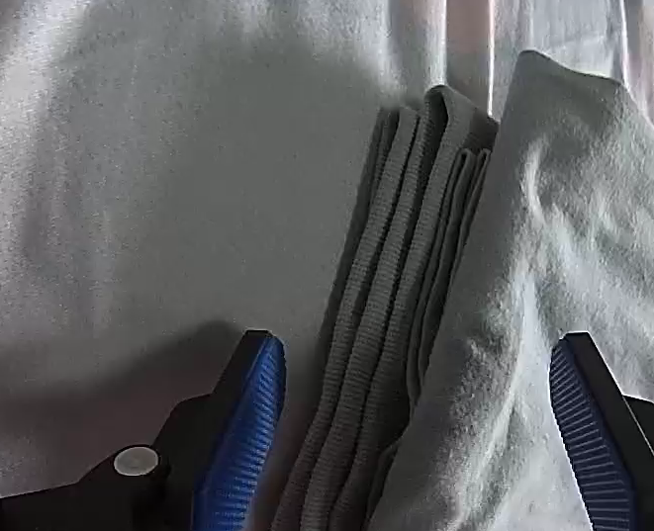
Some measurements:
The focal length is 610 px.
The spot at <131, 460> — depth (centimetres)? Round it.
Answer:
Its depth is about 8 cm.
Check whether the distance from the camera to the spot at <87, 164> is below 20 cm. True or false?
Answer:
true
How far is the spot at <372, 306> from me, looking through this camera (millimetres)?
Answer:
I'd say 163 mm.
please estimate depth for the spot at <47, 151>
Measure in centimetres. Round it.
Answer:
Roughly 12 cm.
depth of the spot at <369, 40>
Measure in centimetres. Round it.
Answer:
The spot at <369, 40> sits about 17 cm away.
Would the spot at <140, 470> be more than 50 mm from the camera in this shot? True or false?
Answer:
true
